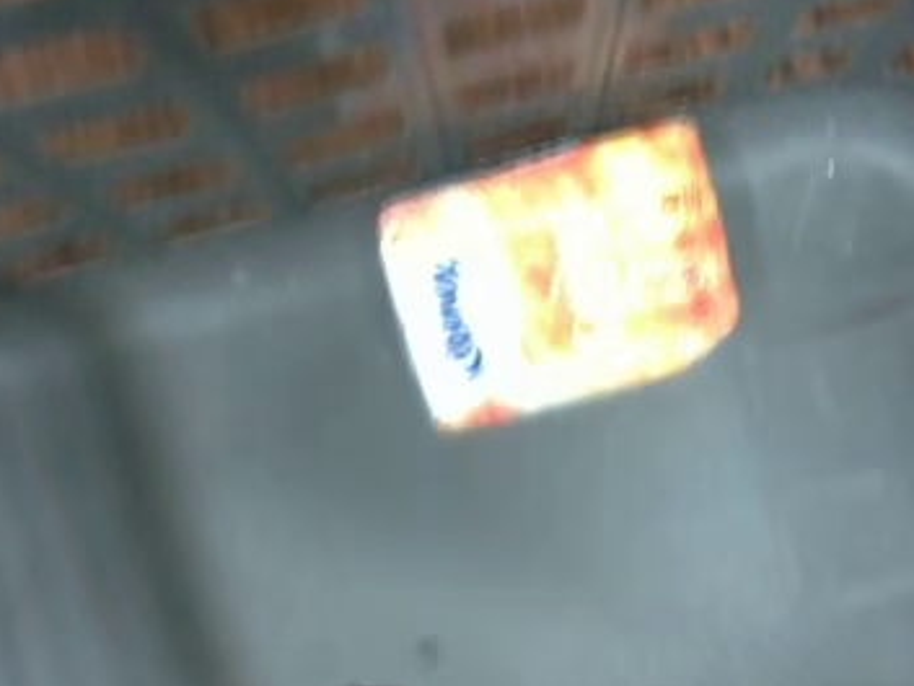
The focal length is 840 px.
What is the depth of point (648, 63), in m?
0.172
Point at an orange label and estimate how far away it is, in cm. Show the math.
Location: (563, 293)
Edges: (402, 322), (723, 232)
Size in the image = √((723 − 402)² + (322 − 232)²) = 333 px
Actual size ≈ 7.8 cm
Distance = focal length × actual size ÷ size in the image = 840 × 7.8 ÷ 333 = 19.7 cm
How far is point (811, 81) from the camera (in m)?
0.199
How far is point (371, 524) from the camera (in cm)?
22.0
